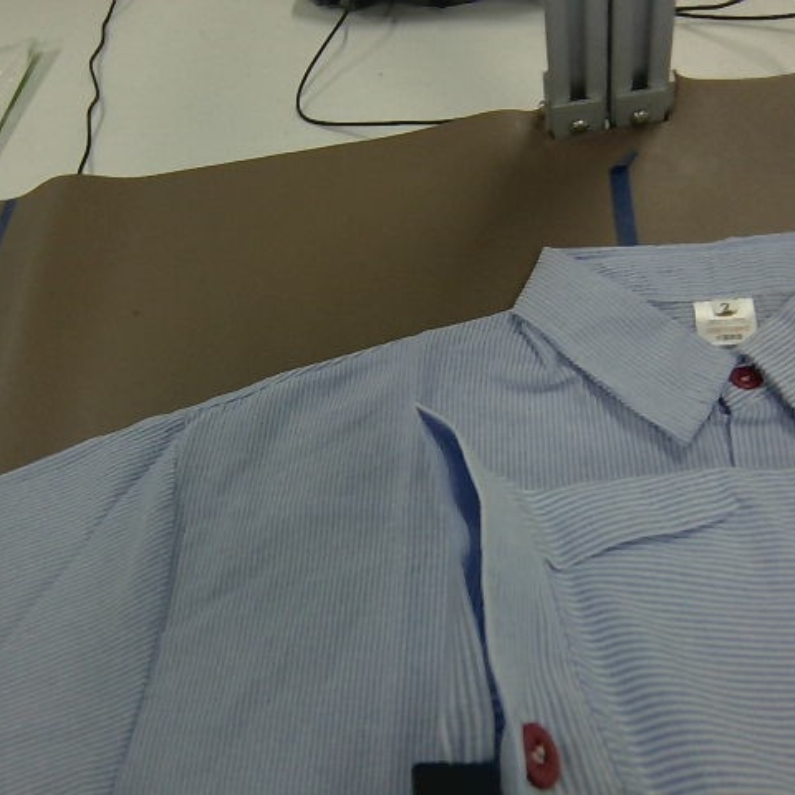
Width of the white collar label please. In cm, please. 2.7 cm
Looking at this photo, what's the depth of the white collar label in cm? 35.5 cm
